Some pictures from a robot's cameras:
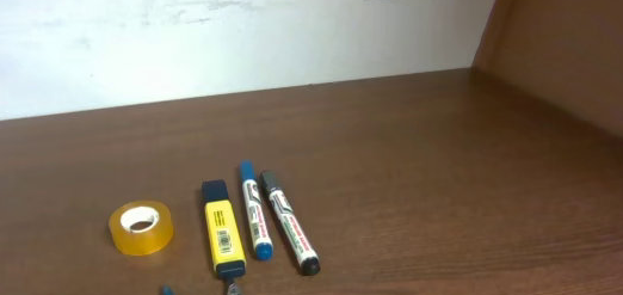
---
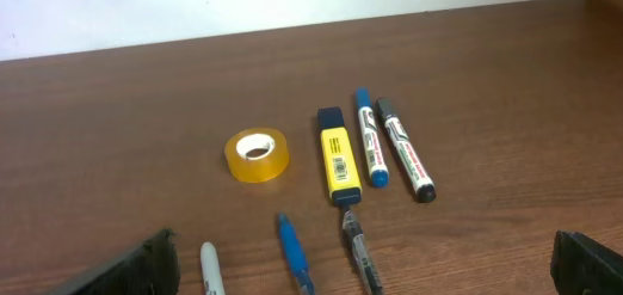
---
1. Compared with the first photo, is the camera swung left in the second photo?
Yes.
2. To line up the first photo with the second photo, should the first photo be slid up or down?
Up.
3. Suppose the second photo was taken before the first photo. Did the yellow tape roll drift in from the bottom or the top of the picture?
The top.
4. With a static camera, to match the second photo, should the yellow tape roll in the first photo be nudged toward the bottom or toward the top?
Toward the top.
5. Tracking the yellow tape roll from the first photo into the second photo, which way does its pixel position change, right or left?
Right.
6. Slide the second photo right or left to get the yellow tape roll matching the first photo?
Left.
